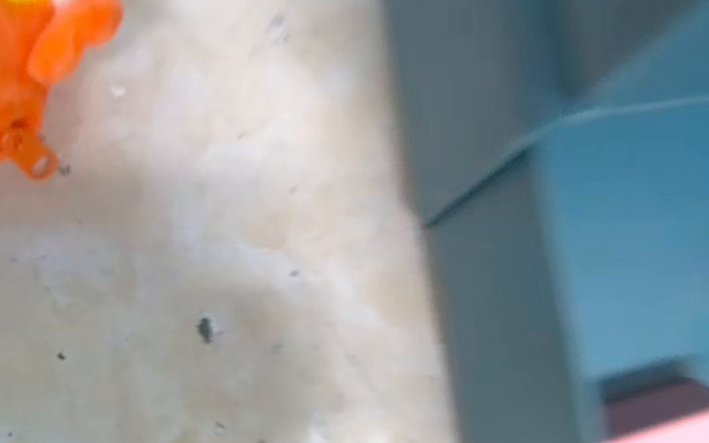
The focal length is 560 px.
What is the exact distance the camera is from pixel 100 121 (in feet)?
0.51

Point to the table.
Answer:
(25,344)

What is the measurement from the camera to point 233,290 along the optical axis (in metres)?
0.15

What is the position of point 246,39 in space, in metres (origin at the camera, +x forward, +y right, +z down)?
(0.168, -0.030, -0.046)

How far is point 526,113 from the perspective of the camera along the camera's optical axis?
9.4 centimetres

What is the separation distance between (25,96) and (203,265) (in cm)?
5.2

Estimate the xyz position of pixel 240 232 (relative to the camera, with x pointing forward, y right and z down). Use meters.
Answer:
(0.156, -0.031, 0.004)

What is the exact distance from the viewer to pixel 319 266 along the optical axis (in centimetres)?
15.7

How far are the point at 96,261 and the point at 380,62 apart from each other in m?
0.09

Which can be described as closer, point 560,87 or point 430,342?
point 560,87

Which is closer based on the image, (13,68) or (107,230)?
(13,68)

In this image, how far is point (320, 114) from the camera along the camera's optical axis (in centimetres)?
16.7

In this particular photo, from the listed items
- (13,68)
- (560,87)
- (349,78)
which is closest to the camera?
(560,87)

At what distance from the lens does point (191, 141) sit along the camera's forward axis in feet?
0.52

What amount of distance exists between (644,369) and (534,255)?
91mm

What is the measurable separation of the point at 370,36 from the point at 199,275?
0.08 m

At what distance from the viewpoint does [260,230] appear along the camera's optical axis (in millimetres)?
157

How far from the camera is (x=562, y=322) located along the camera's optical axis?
0.10 meters
